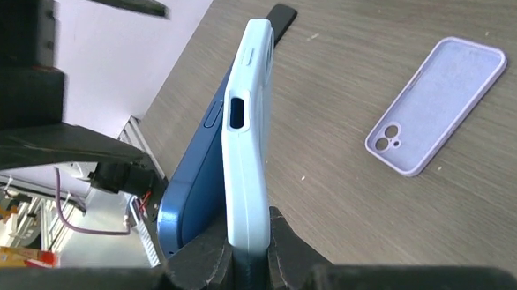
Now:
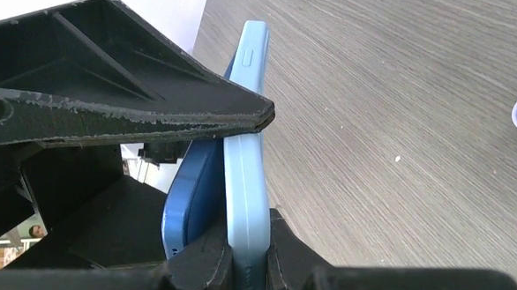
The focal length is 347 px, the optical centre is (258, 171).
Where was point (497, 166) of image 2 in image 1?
[358, 174]
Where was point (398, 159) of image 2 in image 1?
[303, 178]
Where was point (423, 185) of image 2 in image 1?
[317, 192]
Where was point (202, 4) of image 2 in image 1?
[161, 80]
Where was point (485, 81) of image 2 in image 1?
[353, 129]
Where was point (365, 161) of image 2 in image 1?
[281, 182]
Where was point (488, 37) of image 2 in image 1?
[355, 107]
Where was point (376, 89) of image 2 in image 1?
[292, 136]
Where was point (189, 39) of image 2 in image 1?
[143, 104]
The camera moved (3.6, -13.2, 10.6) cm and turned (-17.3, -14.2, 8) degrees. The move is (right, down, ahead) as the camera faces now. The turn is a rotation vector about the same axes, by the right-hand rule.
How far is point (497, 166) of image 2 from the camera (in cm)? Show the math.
Same point in image 1: (358, 174)
Lens distortion: small
Without the rotation = (358, 174) rotated by (17.3, 14.2, -8) degrees = (461, 36)
Disparity in y = 36 - 166 = -130 px
Pixels from centre = 36 - 171 = -135 px
Depth = (focal length * move down - pixels from centre * move ahead) / disparity = (347 * (-13.2) - (-135) * 10.6) / (-130) = (-4580.4 - (-1431)) / (-130) = -3149.4 / (-130) = 24.2 cm
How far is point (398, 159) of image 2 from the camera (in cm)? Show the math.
Same point in image 1: (303, 178)
Lens distortion: small
Without the rotation = (303, 178) rotated by (17.3, 14.2, -8) degrees = (393, 53)
Disparity in y = 53 - 159 = -106 px
Pixels from centre = 53 - 171 = -118 px
Depth = (focal length * move down - pixels from centre * move ahead) / disparity = (347 * (-13.2) - (-118) * 10.6) / (-106) = (-4580.4 - (-1250.8)) / (-106) = -3329.6 / (-106) = 31.4 cm
